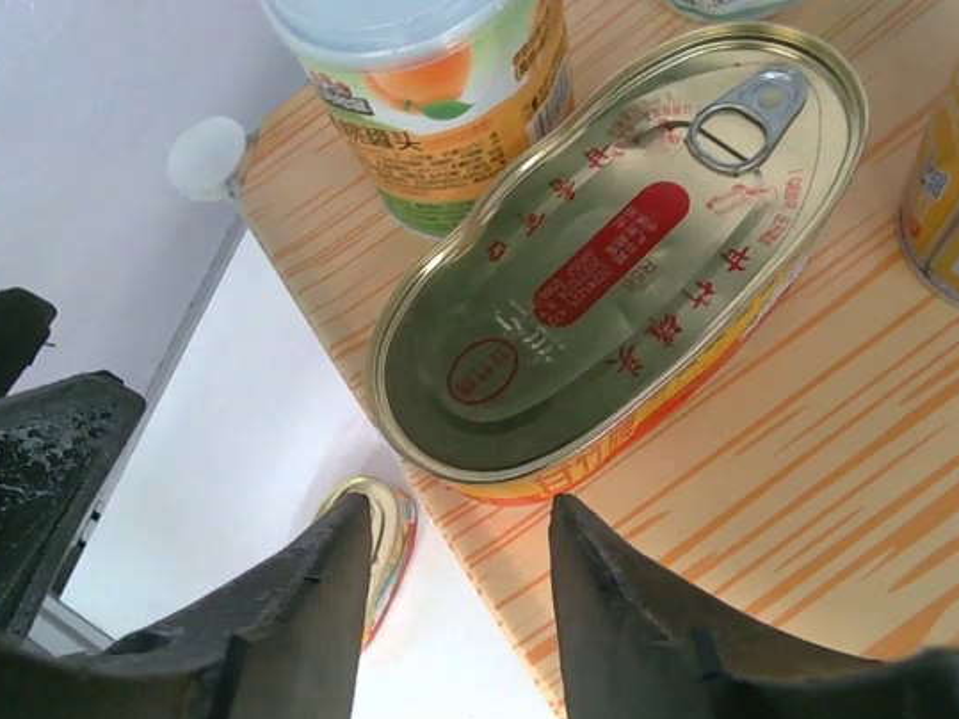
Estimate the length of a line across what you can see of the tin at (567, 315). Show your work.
Real size ≈ 14.6 cm
Edges: (418, 465), (832, 51)
Apparent size = √((832 - 418)² + (465 - 51)²) = 585 px
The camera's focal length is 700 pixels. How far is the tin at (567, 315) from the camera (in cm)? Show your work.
Depth = focal length · real size / apparent size = 700 · 14.6 / 585 = 17.5 cm
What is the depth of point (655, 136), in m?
0.18
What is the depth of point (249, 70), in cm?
68.4
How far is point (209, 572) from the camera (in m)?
0.59
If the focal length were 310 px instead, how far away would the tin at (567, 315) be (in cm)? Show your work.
Depth = focal length · real size / apparent size = 310 · 14.6 / 585 = 7.7 cm
